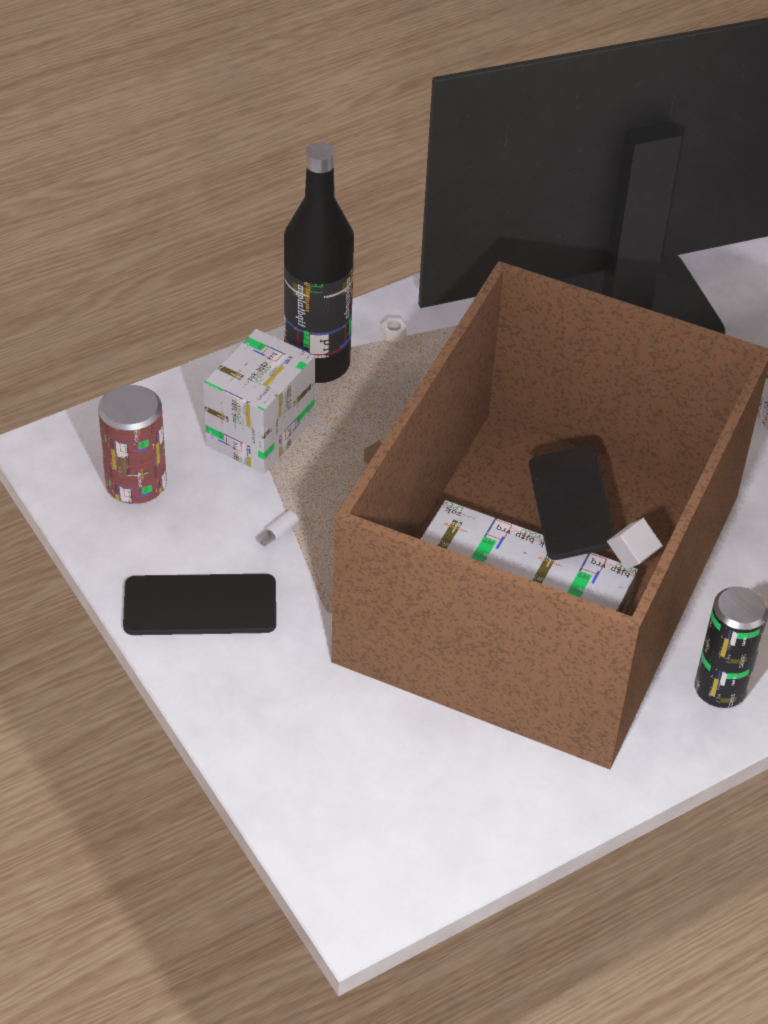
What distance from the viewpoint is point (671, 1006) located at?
2.540 meters

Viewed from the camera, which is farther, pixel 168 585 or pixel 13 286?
pixel 13 286

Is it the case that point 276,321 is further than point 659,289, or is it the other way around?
point 276,321

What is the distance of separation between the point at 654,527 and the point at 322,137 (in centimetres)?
162.7

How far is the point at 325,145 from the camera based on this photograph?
7.093 feet

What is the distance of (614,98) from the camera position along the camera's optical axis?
7.194ft

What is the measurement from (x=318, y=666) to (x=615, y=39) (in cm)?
212.5

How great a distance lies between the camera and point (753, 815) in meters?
2.730

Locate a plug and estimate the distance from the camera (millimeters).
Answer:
(278, 528), 2188 millimeters

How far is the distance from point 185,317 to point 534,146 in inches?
48.18

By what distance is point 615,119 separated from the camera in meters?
2.215

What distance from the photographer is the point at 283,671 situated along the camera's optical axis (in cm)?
208.0

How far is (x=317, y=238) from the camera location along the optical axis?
7.238ft

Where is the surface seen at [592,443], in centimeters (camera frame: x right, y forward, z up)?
(23.0, 228.6, 7.5)

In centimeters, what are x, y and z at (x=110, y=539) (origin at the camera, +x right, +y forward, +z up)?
(-28.8, 218.9, -2.9)

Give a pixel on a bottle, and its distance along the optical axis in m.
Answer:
(319, 271), 2.229 m

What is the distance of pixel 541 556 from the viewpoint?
208.9cm

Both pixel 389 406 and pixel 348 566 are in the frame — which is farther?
pixel 389 406

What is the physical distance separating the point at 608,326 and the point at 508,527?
0.238 meters
